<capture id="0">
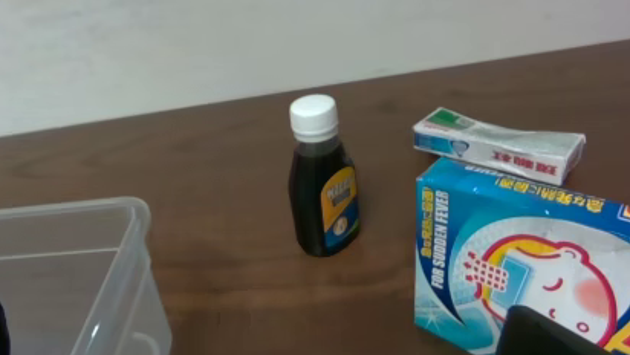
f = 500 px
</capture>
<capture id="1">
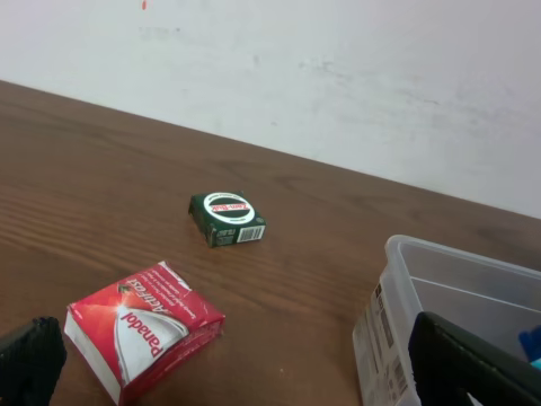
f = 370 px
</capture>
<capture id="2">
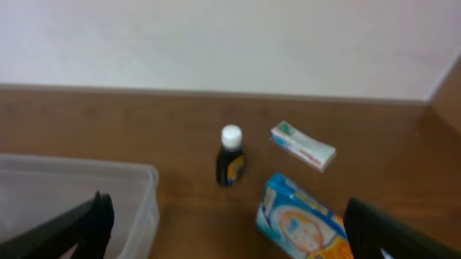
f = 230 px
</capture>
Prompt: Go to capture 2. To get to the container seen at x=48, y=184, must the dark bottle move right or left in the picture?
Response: left

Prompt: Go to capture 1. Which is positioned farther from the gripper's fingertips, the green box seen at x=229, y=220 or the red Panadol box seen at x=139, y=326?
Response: green box

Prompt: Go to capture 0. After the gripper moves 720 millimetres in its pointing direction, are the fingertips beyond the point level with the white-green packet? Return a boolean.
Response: True

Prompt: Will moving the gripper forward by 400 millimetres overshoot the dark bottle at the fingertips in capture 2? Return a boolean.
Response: True

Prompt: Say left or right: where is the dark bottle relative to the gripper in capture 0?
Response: right

